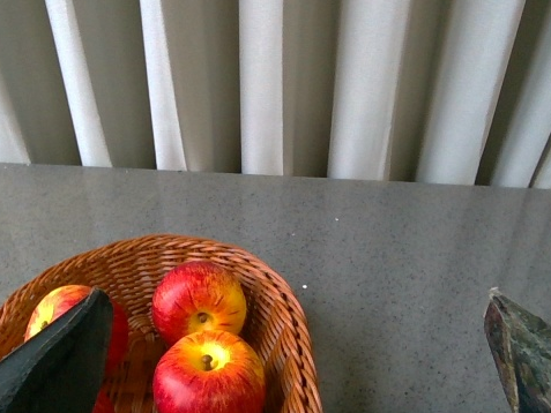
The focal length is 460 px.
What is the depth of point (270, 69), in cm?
59.9
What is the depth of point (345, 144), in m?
0.659
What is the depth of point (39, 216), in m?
0.604
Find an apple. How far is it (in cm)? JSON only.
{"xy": [208, 378], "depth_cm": 27.1}
